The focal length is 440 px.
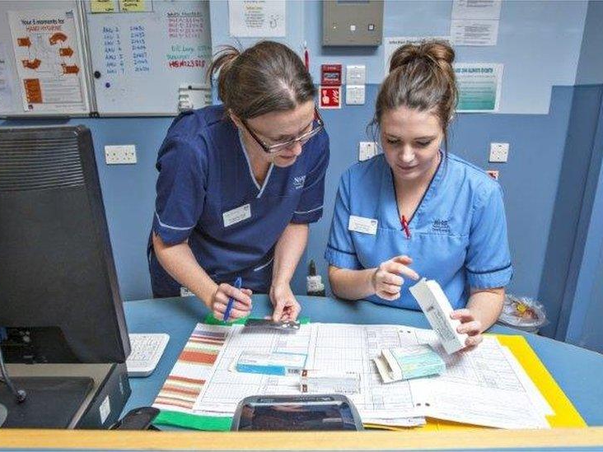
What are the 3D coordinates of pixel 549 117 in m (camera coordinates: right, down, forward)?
(1.24, -0.54, 2.20)

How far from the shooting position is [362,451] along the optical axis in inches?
16.3

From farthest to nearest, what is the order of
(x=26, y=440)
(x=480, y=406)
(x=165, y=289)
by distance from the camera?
(x=165, y=289), (x=480, y=406), (x=26, y=440)

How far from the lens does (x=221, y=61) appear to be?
118 centimetres

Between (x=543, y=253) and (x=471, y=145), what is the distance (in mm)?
742

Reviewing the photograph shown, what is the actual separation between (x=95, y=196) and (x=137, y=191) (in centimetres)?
194

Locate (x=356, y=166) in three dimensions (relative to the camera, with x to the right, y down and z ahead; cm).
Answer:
(16, -17, 128)

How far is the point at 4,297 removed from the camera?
1.92 feet

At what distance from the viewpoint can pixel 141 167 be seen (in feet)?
7.71

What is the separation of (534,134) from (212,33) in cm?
164

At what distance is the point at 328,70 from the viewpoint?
6.88ft

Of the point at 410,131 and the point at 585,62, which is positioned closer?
the point at 410,131

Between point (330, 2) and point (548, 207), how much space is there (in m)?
1.53

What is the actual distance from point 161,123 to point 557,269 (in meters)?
2.23

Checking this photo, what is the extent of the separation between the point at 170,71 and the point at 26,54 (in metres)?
0.74

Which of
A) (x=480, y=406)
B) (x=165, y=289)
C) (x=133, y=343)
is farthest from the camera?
(x=165, y=289)

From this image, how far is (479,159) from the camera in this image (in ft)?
7.47

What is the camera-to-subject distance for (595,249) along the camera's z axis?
7.02ft

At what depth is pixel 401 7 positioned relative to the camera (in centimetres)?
204

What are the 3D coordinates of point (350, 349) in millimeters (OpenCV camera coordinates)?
(101, 256, 911)

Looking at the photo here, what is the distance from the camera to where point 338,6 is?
6.50 ft

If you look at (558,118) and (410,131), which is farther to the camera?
(558,118)

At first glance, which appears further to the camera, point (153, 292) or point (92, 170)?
point (153, 292)
